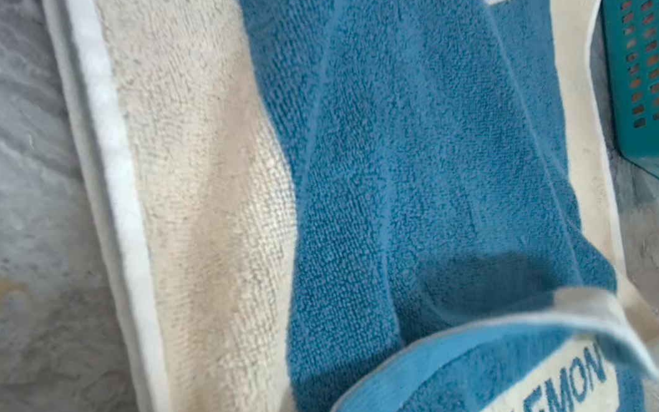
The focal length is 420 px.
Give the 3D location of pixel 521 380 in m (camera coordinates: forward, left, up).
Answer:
(0.188, -0.089, -0.076)

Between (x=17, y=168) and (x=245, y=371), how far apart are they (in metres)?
0.071

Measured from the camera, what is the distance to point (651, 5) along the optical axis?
36.7 cm

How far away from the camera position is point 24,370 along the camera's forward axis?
0.088m

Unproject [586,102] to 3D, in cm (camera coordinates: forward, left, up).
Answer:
(30.7, -17.6, 6.3)

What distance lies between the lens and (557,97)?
0.914 ft

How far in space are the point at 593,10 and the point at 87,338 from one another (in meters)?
0.365

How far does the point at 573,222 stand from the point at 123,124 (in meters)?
0.252

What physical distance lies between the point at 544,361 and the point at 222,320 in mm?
175

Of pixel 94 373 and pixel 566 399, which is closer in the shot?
pixel 94 373

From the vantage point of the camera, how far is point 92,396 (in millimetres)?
95

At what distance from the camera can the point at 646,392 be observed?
0.334 metres

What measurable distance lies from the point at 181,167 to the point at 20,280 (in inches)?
1.75

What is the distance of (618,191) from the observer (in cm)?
36.2

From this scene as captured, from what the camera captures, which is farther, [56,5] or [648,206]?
[648,206]

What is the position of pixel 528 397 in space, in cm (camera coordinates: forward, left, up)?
(19.2, -9.5, -8.6)

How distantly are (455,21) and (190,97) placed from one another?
13.2 centimetres

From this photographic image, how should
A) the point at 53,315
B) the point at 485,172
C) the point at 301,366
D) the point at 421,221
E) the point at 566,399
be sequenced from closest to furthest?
the point at 53,315 < the point at 301,366 < the point at 421,221 < the point at 485,172 < the point at 566,399

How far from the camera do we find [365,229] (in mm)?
133

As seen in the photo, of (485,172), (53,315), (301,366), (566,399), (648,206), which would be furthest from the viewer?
(648,206)

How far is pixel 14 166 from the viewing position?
9.7cm

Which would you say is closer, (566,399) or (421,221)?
(421,221)

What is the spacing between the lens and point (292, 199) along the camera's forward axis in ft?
0.394
